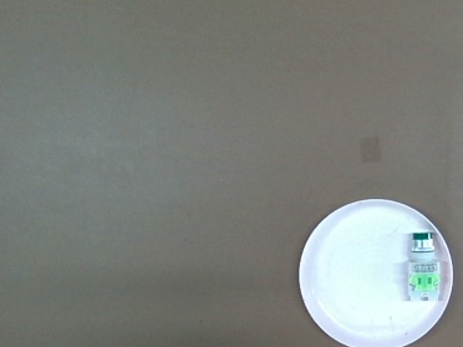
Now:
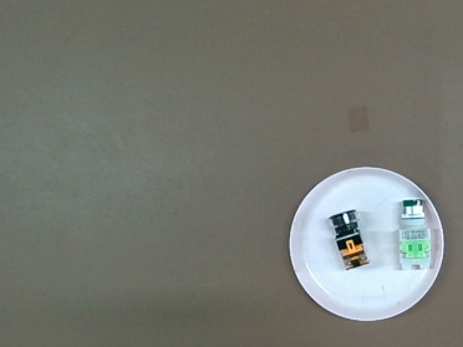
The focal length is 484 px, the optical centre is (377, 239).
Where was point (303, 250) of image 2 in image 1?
[312, 279]
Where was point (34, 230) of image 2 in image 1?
[43, 252]
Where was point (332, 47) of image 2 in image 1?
[346, 77]
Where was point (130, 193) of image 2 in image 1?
[140, 217]
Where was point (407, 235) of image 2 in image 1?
[417, 269]
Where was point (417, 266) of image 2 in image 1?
[426, 298]
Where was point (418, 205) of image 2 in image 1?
[429, 239]
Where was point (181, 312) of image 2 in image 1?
[189, 337]
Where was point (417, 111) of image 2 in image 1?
[429, 143]
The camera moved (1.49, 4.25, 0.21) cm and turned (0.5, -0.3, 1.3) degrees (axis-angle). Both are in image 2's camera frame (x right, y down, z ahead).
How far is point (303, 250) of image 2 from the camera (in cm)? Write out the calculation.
Same point in image 1: (312, 279)
Lens distortion: small
Corrected for the turn = (312, 279) rotated by (-0.5, 0.3, -1.3) degrees = (316, 285)
Shift in y = 285 - 250 = 35 px
Pixels from centre = 285 - 239 = 46 px
Depth = (focal length × move down - pixels from centre × move ahead) / shift = (484 × 4.25 - 46 × 0.21) / 35 = (2057 - 9.66) / 35 = 2047.34 / 35 = 58.5 cm
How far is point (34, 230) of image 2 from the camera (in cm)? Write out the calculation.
Same point in image 1: (43, 252)
Lens distortion: small
Corrected for the turn = (43, 252) rotated by (-0.5, 0.3, -1.3) degrees = (47, 264)
Shift in y = 264 - 230 = 34 px
Pixels from centre = 264 - 239 = 25 px
Depth = (focal length × move down - pixels from centre × move ahead) / shift = (484 × 4.25 - 25 × 0.21) / 34 = (2057 - 5.25) / 34 = 2051.75 / 34 = 60.3 cm
